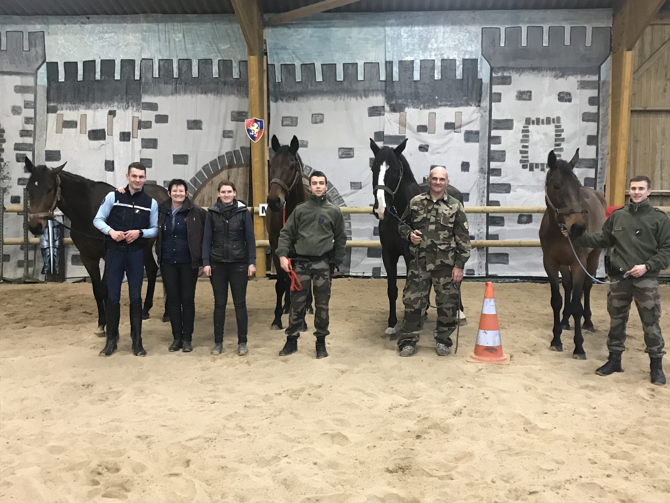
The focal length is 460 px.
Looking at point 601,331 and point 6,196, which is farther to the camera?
point 6,196

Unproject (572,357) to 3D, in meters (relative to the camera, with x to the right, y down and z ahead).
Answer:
(2.07, 0.93, 3.99)

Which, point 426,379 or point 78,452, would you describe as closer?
point 78,452

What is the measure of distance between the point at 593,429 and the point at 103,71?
8770mm

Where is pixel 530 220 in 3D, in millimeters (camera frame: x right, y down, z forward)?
(3385, -530, 7891)

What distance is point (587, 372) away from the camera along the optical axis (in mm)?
3645

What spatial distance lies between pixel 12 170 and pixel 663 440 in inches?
377

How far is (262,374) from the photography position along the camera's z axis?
3.64 metres

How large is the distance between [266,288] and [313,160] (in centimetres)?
246

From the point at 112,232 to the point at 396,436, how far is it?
111 inches

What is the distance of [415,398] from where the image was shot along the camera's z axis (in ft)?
10.4

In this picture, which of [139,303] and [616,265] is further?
[139,303]

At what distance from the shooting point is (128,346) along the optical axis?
14.1 ft

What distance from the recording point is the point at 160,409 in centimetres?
303

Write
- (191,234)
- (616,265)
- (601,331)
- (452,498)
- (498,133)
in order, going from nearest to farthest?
1. (452,498)
2. (616,265)
3. (191,234)
4. (601,331)
5. (498,133)

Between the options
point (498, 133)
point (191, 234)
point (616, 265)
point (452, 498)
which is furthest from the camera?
point (498, 133)

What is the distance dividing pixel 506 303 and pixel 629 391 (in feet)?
9.63

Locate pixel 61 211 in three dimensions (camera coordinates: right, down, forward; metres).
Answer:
(-2.70, -0.40, 4.52)

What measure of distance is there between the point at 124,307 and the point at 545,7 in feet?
26.6

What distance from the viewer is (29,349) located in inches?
166

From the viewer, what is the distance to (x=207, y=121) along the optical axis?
800 cm

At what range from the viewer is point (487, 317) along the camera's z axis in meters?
3.98

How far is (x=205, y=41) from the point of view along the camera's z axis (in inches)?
312
